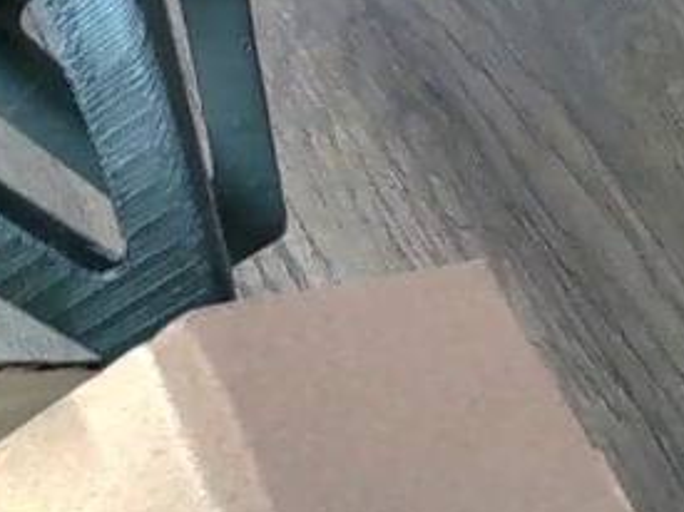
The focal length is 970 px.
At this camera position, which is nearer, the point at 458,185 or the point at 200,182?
the point at 200,182

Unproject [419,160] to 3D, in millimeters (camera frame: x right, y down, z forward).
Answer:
(27, -33, 340)

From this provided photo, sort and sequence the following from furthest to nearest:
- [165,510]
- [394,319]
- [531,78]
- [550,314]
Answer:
[531,78] > [550,314] > [394,319] > [165,510]

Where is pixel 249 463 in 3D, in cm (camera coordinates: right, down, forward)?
(-0.9, 2.1, 9.7)

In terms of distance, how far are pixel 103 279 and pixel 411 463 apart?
4.2 cm

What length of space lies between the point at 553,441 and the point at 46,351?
228 millimetres

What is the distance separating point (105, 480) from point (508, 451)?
50 mm

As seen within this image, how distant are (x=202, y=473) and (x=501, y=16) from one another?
0.974 feet

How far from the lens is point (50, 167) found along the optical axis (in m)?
0.340

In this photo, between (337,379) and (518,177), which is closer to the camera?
(337,379)

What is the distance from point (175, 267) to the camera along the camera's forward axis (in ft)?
0.372

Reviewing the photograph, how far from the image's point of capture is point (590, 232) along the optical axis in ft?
1.083

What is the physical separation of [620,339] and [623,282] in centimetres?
2.0

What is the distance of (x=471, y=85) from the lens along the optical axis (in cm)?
35.0

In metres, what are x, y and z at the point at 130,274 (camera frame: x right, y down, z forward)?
(-0.025, 0.002, 0.114)

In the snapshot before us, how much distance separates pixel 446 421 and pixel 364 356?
0.013 metres

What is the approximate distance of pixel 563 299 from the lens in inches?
12.67

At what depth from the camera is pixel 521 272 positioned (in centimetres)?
32.5

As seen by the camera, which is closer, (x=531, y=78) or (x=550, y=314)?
(x=550, y=314)

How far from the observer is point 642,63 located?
35.3 cm

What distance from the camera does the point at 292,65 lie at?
1.159ft

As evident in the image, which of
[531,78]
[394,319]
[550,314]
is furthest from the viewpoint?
[531,78]

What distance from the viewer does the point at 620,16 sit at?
360 mm
